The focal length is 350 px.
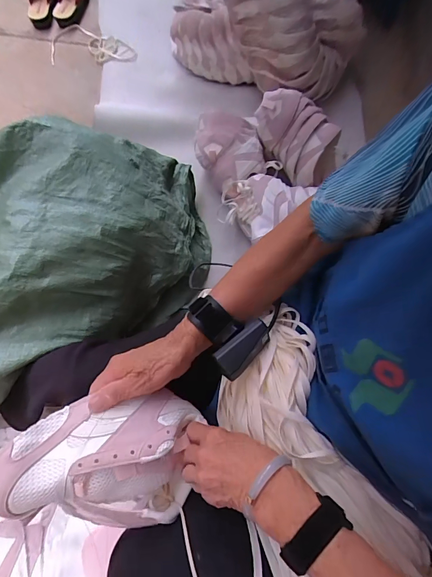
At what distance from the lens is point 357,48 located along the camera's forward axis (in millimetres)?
1032

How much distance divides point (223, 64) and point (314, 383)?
1.029 m

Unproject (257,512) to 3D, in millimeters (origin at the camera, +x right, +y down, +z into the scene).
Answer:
(37, 200, 309)

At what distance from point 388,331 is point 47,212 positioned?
1.857ft

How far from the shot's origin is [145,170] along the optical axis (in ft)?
2.434

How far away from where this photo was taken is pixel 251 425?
1.288ft

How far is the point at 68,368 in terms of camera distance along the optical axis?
1.561ft

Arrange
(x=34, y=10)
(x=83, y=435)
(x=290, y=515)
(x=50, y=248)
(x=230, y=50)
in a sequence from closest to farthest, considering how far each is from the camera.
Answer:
(x=290, y=515) < (x=83, y=435) < (x=50, y=248) < (x=230, y=50) < (x=34, y=10)

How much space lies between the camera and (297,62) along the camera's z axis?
0.933 metres

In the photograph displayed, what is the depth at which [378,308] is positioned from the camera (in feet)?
0.943

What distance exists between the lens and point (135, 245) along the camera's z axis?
26.56 inches

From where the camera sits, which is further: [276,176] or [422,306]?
[276,176]

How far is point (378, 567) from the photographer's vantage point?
267 millimetres

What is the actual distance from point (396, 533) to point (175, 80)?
4.039ft

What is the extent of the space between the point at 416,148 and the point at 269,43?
2.807ft

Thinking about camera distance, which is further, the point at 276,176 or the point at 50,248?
the point at 276,176

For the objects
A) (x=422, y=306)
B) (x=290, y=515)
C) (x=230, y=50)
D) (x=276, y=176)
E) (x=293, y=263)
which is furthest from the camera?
(x=230, y=50)

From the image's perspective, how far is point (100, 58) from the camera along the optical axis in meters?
1.160

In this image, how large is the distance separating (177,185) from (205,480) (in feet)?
2.235

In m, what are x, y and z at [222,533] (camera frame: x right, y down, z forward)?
(0.007, 0.259, 0.365)

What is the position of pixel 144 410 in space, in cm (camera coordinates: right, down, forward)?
(-7.8, 13.1, 37.3)

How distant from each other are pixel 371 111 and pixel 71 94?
0.967m

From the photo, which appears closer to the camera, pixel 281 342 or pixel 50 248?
pixel 281 342
